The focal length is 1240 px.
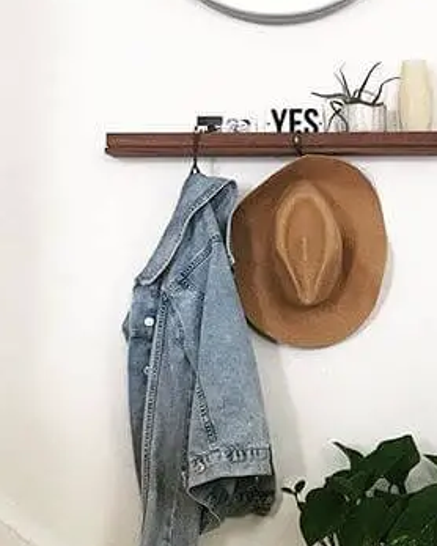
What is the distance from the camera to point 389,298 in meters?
2.28

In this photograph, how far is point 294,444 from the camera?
7.53ft

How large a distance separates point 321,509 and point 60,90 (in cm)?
90

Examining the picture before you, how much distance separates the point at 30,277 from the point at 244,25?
24.2 inches

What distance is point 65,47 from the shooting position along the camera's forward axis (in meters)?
2.31

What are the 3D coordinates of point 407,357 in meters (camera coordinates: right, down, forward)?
(0.35, 0.16, 2.28)

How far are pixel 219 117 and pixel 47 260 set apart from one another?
417mm

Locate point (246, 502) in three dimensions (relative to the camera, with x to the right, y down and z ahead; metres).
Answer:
(0.05, 0.41, 2.24)

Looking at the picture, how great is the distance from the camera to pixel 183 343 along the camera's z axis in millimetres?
2189

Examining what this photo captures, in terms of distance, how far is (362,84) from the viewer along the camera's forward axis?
2.27 m

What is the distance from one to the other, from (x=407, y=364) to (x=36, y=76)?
87cm

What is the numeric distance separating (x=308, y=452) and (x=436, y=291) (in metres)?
0.38

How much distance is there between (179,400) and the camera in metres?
2.19

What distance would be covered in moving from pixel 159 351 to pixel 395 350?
17.3 inches

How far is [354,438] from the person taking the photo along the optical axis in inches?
90.0

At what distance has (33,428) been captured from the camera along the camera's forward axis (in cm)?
234

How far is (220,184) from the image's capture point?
221 centimetres

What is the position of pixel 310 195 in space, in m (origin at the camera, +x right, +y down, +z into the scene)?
(0.16, -0.14, 2.20)
